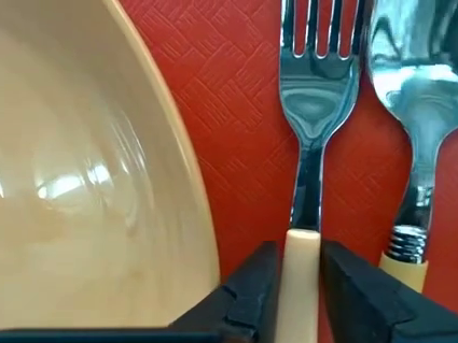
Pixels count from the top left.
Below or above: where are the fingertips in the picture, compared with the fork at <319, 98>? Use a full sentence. The fingertips appear below the fork at <319, 98> in the picture.
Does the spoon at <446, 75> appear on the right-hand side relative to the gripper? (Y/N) Y
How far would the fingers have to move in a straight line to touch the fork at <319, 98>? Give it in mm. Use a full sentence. The distance from the fingertips to the fork at <319, 98> is 47 mm.
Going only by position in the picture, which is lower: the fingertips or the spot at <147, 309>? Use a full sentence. In the picture, the spot at <147, 309> appears lower than the fingertips.
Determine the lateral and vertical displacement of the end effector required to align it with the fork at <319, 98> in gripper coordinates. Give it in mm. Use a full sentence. To line the gripper up with the fork at <319, 98> in its own frame, it should move 5 mm right and 46 mm up.
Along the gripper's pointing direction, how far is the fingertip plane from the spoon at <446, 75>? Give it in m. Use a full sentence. Measured along the approach axis, the fingertips are short of the spoon at <446, 75> by 0.005 m.
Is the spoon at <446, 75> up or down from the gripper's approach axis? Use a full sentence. In gripper coordinates, the vertical direction toward the spoon at <446, 75> is up.
